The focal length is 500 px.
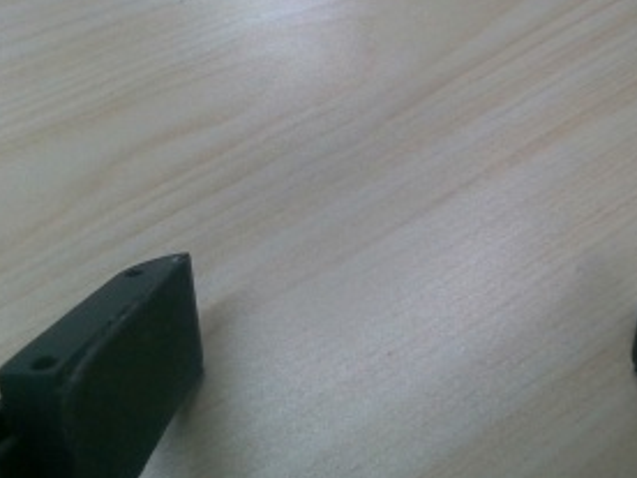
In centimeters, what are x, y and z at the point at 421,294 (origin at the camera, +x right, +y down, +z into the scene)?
(2.3, 1.2, 11.0)

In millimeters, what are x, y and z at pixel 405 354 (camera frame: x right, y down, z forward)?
(18, 24, 104)

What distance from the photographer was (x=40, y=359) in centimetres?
6.3

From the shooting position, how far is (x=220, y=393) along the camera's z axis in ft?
0.340

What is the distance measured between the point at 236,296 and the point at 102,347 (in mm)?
48

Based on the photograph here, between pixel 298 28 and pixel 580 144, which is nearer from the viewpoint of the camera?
pixel 580 144

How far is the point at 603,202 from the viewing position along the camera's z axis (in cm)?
11.7

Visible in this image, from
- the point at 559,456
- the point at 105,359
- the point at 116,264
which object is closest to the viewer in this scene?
the point at 105,359

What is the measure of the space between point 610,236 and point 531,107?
4.1 centimetres

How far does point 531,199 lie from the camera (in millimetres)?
119

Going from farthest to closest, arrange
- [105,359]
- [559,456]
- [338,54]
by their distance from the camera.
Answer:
[338,54] > [559,456] > [105,359]

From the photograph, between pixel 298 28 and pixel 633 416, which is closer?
pixel 633 416

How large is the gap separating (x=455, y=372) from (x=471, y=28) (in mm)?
102

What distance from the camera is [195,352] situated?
9.8 centimetres

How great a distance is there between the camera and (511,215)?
0.384 feet

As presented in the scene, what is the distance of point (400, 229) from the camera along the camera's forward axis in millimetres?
117

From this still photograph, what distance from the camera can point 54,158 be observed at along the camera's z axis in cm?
13.2

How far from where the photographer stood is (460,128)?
130 mm

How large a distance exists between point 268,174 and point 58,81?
6.7 cm

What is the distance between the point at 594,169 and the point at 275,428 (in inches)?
3.89

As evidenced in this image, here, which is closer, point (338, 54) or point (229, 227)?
point (229, 227)

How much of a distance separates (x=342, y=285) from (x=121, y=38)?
0.331ft

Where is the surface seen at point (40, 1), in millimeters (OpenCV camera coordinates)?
(-84, -72, 160)
